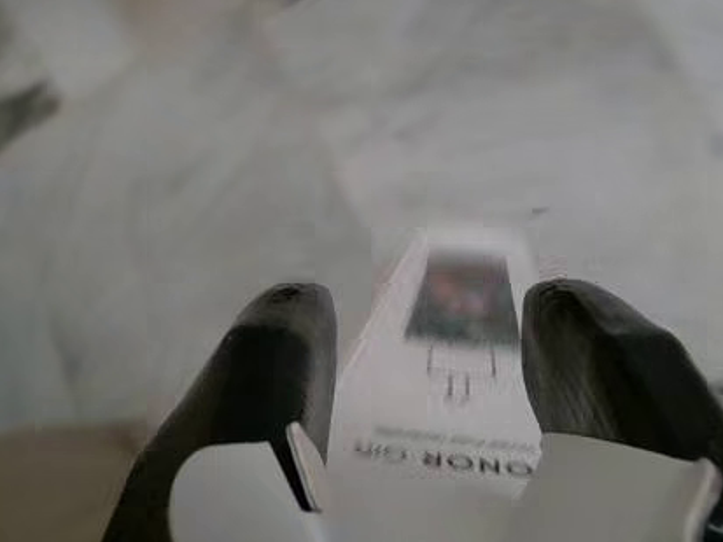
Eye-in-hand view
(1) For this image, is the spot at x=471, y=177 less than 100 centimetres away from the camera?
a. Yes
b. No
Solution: a
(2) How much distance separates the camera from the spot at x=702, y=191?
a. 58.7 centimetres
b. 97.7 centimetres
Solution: a
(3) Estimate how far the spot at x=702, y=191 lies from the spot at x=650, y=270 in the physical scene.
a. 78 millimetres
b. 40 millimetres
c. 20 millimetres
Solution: a
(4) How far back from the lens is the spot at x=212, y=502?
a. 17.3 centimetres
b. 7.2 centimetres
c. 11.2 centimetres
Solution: b
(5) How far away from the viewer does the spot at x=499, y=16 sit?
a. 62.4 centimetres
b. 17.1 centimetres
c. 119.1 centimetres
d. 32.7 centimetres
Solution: a
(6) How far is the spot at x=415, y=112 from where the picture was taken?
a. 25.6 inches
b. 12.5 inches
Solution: a
